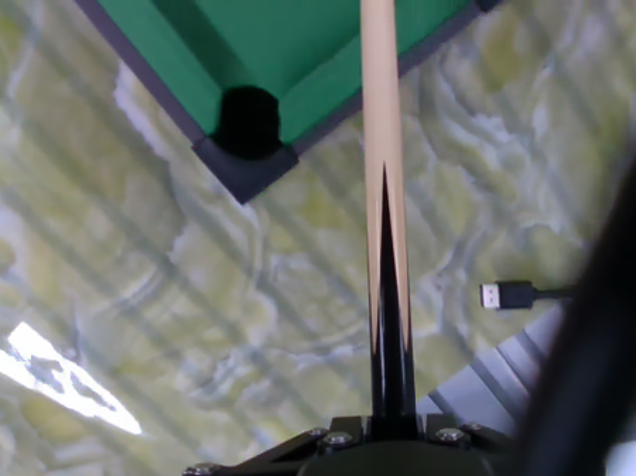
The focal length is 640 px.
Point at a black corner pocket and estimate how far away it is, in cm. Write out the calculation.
Location: (246, 134)
Opposite edges: (220, 114), (279, 131)
Apparent size = sqrt((279 - 220)^2 + (131 - 114)^2) = 61 px
True size ≈ 3.0 cm
Distance from the camera = focal length * true size / apparent size = 640 * 3.0 / 61 = 31.5 cm
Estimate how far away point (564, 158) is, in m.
0.429
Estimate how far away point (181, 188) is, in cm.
40.1
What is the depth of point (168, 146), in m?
0.390
